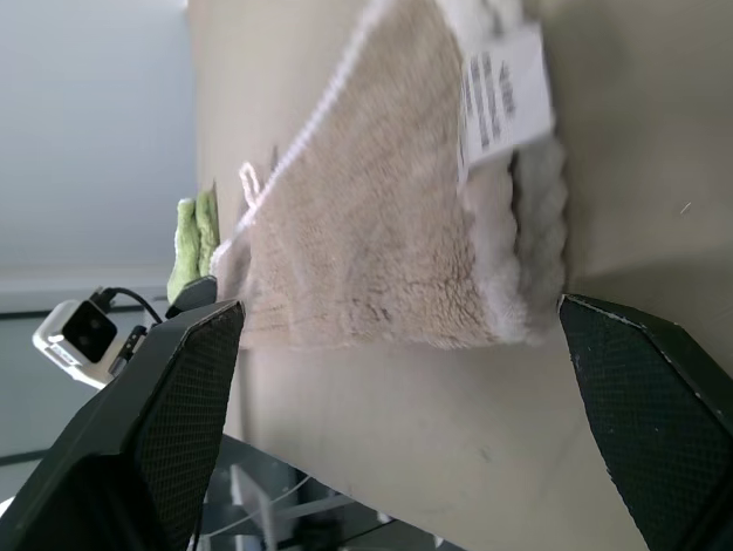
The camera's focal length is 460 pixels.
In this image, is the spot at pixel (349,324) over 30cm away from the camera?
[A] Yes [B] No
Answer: [B] No
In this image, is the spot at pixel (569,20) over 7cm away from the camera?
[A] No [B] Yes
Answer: [B] Yes
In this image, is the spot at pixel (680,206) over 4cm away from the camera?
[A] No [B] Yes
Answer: [B] Yes
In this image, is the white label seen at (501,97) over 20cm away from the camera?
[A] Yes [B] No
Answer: [B] No
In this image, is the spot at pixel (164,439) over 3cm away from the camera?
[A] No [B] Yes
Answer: [B] Yes
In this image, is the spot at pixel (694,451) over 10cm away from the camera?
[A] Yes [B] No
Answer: [B] No
